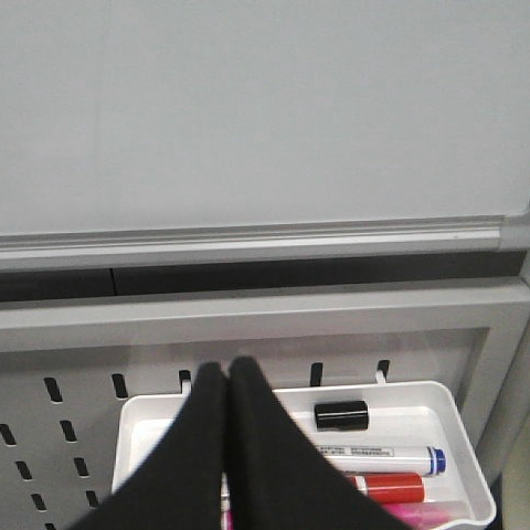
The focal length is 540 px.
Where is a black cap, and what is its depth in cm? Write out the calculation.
Pixel: (340, 415)
Edge pixels: (315, 415), (368, 415)
Size in the image = 368 - 315 = 53 px
Actual size ≈ 3.2 cm
Depth = focal length × actual size / size in the image = 540 × 3.2 / 53 = 32.6 cm
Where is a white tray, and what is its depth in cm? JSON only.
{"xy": [426, 396], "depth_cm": 33.4}
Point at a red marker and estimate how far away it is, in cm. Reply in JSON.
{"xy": [384, 487], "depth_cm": 29.4}
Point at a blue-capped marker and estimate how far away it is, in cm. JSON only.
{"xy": [382, 454], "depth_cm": 31.0}
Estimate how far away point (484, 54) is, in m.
0.22
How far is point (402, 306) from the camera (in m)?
0.29
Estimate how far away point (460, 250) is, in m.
0.27
